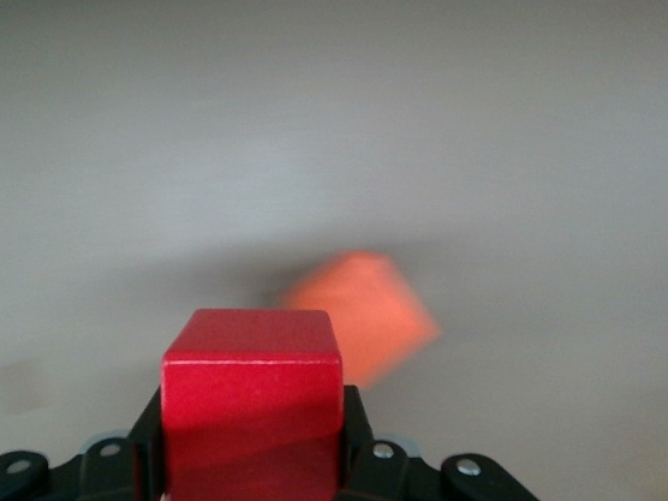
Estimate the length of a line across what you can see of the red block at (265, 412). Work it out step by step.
Actual span ≈ 5.0 cm
Edge pixels: (162, 412), (341, 412)
Apparent span = 341 − 162 = 179 px
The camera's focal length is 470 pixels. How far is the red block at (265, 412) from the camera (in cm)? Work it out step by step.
Distance = focal length × actual span ÷ apparent span = 470 × 5.0 ÷ 179 = 13.1 cm
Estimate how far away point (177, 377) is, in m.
0.128
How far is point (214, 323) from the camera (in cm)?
15.6
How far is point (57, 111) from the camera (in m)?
0.265
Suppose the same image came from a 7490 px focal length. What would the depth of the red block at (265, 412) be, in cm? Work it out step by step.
Distance = focal length × actual span ÷ apparent span = 7490 × 5.0 ÷ 179 = 209.2 cm
